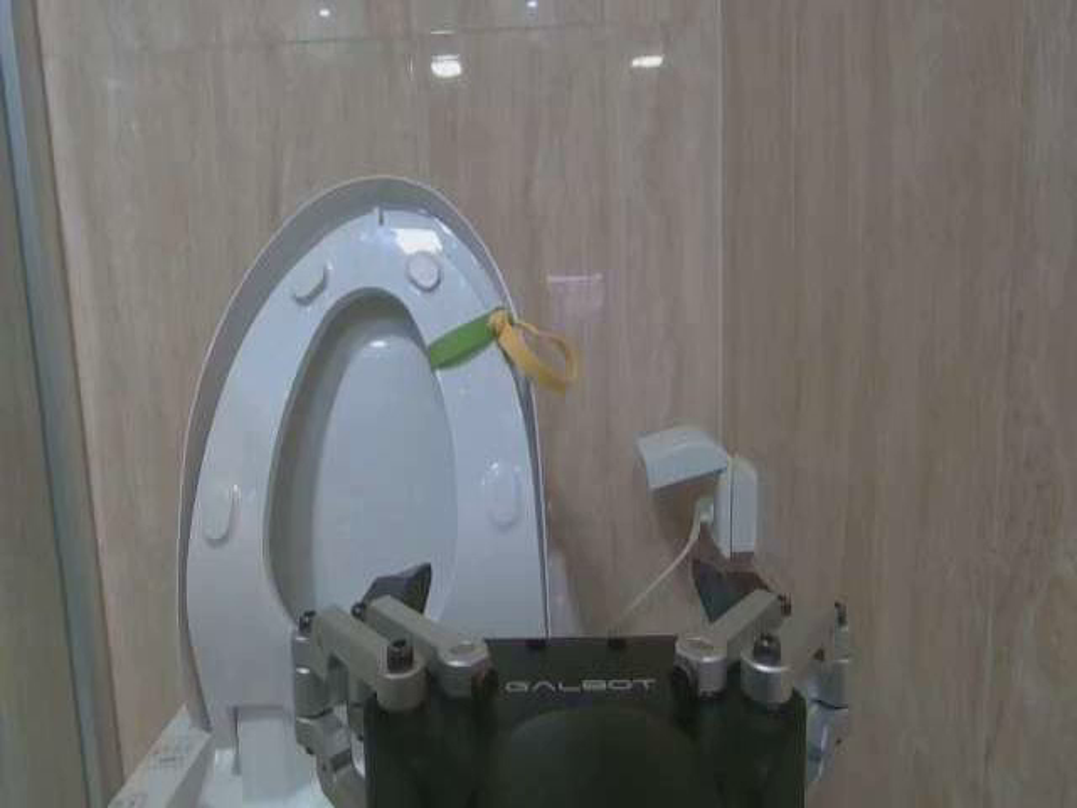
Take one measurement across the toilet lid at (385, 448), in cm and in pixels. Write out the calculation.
Real size ≈ 36.3 cm
Edges: (184, 458), (536, 442)
Apparent size = sqrt((536 - 184)^2 + (458 - 442)^2) = 352 px
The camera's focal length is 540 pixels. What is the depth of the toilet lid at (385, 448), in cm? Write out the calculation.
Distance = focal length * real size / apparent size = 540 * 36.3 / 352 = 55.7 cm
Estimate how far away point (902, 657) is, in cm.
45.4
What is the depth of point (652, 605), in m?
0.891
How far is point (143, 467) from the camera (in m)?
0.885
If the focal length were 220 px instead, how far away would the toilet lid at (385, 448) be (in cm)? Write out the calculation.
Distance = focal length * real size / apparent size = 220 * 36.3 / 352 = 22.7 cm
